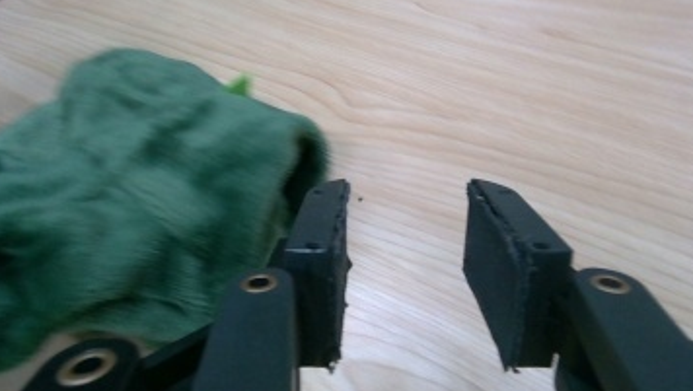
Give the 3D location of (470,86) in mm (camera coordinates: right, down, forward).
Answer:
(69, -61, 230)

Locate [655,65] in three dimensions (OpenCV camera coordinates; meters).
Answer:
(0.163, -0.069, 0.211)

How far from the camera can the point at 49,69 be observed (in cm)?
34.0

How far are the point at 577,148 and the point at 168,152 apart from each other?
0.576 ft

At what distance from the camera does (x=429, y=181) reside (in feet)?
0.641

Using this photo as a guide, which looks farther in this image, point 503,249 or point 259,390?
point 503,249

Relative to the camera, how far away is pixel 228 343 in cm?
5.6

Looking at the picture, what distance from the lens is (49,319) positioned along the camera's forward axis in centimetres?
14.7

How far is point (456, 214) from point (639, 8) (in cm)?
18.9

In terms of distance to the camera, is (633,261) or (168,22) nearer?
(633,261)

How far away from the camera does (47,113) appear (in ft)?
0.721

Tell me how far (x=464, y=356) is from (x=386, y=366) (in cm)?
2.7

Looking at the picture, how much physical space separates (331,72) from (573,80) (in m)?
0.139

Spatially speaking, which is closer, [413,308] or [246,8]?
[413,308]

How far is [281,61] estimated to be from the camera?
283 mm

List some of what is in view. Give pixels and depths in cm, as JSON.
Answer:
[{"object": "cloth", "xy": [125, 195], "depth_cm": 15.2}]

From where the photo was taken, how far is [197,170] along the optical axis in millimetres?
154

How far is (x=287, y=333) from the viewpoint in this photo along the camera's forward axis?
0.058 m
